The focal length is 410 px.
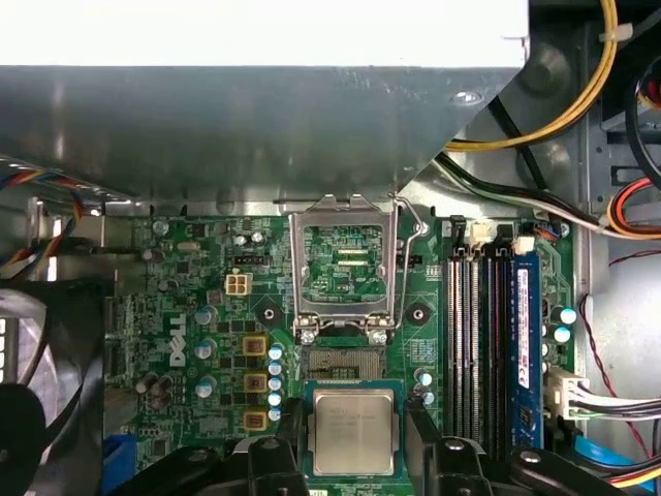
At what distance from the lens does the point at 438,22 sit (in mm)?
67

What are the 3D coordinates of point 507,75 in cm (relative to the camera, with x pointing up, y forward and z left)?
(3.1, 7.1, -3.1)

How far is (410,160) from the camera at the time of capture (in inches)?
5.13

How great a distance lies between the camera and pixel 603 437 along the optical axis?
218 millimetres

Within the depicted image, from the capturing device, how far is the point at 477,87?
7.5cm

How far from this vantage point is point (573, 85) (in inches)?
8.77

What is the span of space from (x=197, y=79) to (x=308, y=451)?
0.13 meters

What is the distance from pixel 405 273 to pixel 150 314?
130 mm

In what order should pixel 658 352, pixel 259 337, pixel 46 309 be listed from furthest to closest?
pixel 658 352 → pixel 259 337 → pixel 46 309

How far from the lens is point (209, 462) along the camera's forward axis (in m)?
0.10

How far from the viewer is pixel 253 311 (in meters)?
0.21

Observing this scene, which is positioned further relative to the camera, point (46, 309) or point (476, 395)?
point (476, 395)

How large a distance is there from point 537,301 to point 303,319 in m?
0.11

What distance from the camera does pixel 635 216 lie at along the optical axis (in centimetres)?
18.2

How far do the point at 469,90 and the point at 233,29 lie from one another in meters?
0.04

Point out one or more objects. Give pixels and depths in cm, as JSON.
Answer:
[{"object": "cpu", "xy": [353, 428], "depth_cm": 14.8}, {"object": "dark open socket", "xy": [341, 362], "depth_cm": 20.5}, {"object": "metal housing", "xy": [259, 124], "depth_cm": 9.7}, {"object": "green motherboard", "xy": [197, 311], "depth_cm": 20.3}]

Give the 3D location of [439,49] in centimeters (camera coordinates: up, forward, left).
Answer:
(3.4, 6.7, -1.8)
